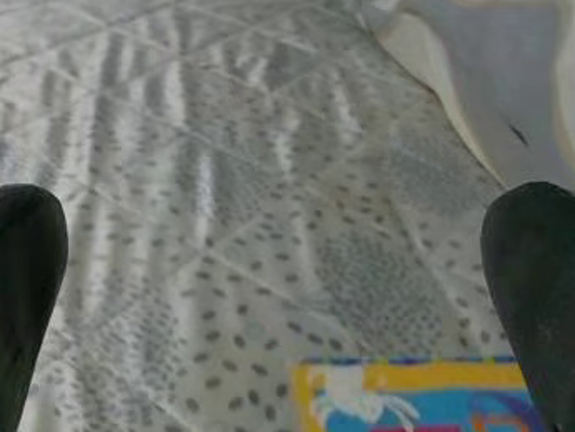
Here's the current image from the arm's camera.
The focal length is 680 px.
The point at (249, 79) and the point at (107, 159): which one is nearer to the camera?
The point at (107, 159).
Which is nearer to us in this shot, the point at (222, 112) or the point at (277, 262)?
The point at (277, 262).
How far back from the lens is the point at (100, 371)?
About 33.2cm.
Which one's further back, the point at (95, 327) or the point at (60, 139)?
The point at (60, 139).
How far from the point at (277, 262) is the point at (60, 139)?
About 19.7cm.
